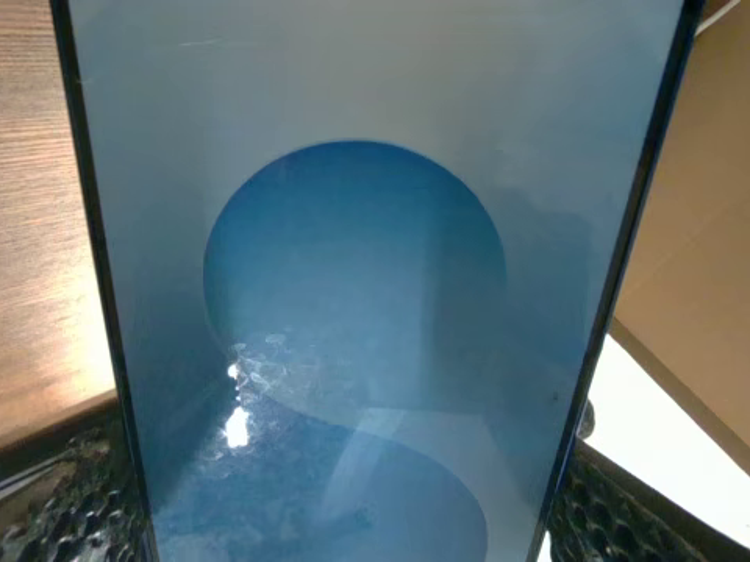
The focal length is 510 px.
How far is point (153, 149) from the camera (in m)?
0.066
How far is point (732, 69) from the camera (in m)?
0.647
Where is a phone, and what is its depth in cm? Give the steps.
Pixel: (369, 161)
Edges: (99, 281), (619, 281)
Size in pixels = 619 − 99 = 520 px
True size ≈ 7.5 cm
Distance = focal length × true size ÷ size in pixels = 510 × 7.5 ÷ 520 = 7.4 cm
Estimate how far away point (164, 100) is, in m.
0.064
